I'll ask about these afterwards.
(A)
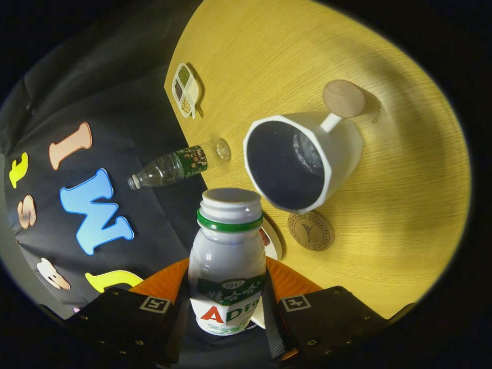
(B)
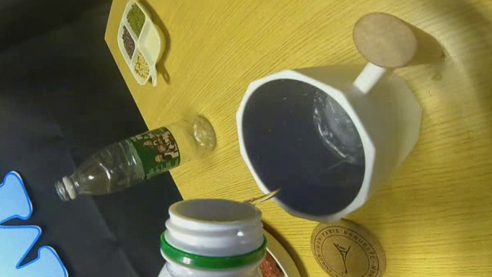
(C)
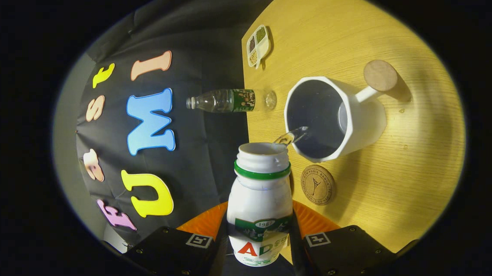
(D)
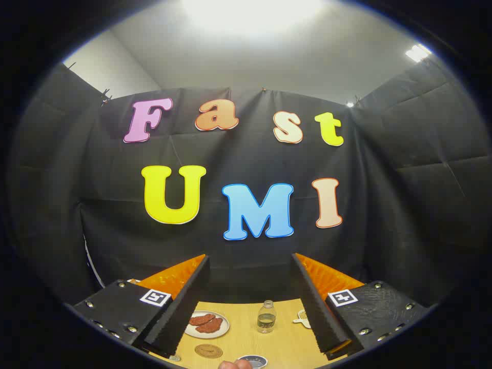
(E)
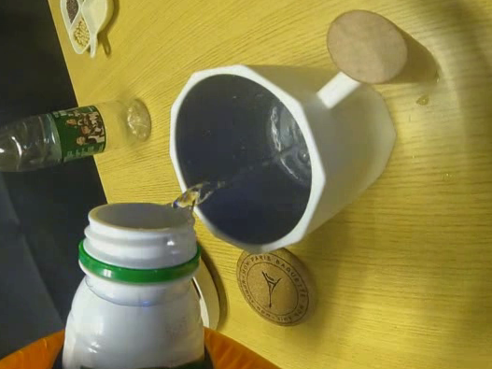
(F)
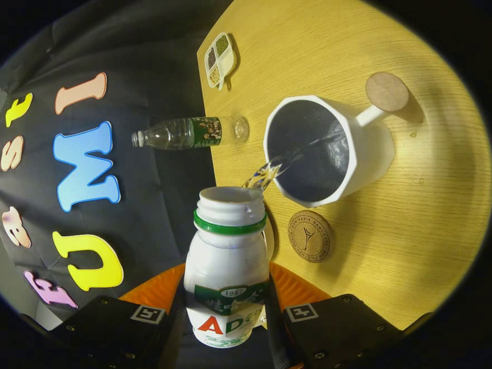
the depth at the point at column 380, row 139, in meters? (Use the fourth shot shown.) Looks like 0.708 meters.
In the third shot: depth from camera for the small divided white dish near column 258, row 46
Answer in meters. 0.366 meters or so.
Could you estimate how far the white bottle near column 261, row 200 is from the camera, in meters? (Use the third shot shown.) 0.088 meters or so.
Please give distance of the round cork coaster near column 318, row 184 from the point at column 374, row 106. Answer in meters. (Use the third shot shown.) I get 0.205 meters.
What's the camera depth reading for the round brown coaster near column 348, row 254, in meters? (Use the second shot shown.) 0.249 meters or so.
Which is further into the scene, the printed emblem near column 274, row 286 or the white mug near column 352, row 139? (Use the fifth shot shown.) The printed emblem is the more distant one.
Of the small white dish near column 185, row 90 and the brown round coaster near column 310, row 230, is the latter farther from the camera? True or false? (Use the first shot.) false
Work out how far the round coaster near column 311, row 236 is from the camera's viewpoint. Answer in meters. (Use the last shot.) Estimated at 0.264 meters.
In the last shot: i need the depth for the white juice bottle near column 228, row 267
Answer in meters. 0.089 meters from the camera.
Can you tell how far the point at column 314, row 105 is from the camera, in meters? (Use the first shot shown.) I'd estimate 0.172 meters.
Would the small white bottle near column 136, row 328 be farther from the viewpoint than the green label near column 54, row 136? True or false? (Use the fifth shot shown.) false
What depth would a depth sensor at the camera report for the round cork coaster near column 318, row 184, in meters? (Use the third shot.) About 0.234 meters.
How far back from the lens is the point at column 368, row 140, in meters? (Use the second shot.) I'd say 0.094 meters.
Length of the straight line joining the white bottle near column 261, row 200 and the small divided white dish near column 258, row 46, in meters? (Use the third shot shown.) Roughly 0.480 meters.
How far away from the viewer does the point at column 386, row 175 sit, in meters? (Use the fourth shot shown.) It's 0.699 meters away.
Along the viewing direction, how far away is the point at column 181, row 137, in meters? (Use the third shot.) 0.634 meters from the camera.
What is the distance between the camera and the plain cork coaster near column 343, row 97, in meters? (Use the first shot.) 0.056 meters from the camera.
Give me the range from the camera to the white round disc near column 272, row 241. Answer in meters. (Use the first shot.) That's 0.345 meters.
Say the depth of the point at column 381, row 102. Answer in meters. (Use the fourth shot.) The camera is 0.628 meters from the point at column 381, row 102.
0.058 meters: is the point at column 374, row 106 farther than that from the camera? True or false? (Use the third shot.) true
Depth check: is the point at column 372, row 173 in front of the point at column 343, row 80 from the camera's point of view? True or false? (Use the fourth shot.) true
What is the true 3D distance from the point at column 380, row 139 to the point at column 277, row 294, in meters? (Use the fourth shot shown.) 1.158 meters or so.
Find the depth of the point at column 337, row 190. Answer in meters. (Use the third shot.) It's 0.198 meters away.
